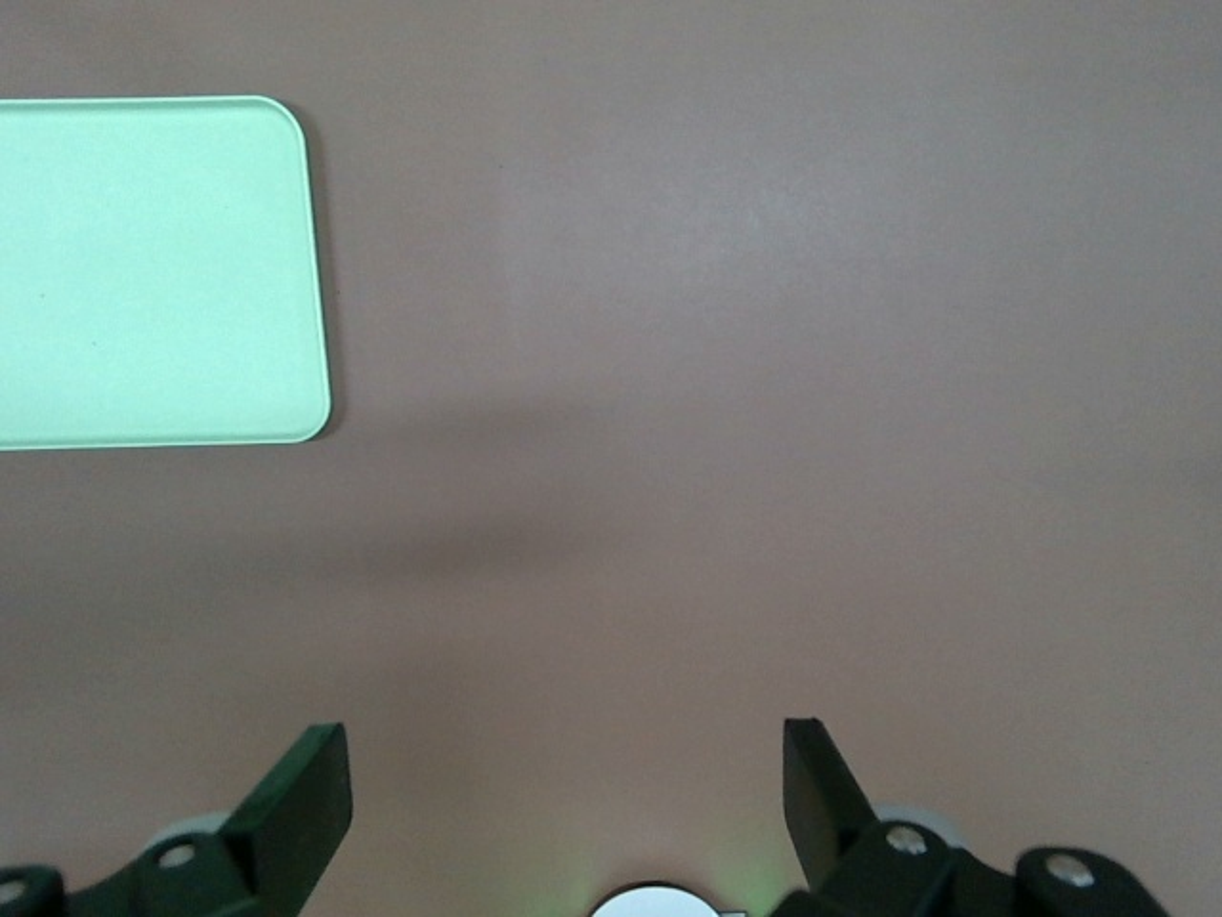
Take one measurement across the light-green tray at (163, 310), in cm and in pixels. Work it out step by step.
Physical size ≈ 26.8 cm
Edges: (160, 100), (165, 444)
Apparent size = sqrt((165 - 160)^2 + (444 - 100)^2) = 344 px
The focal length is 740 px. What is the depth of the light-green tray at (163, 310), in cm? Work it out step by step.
Depth = focal length * physical size / apparent size = 740 * 26.8 / 344 = 57.7 cm
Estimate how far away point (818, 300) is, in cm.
59.6
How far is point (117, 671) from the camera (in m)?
0.660
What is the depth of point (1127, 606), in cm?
65.2
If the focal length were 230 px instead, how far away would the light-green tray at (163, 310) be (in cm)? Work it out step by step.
Depth = focal length * physical size / apparent size = 230 * 26.8 / 344 = 17.9 cm
